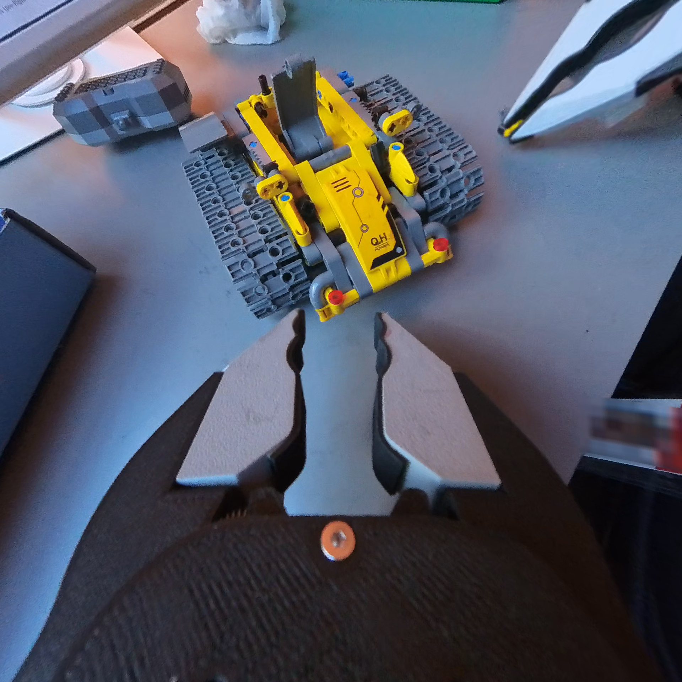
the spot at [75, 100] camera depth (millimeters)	226
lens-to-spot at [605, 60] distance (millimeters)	164
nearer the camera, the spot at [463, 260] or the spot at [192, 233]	spot at [463, 260]
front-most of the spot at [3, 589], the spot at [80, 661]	spot at [80, 661]
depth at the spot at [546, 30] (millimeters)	271
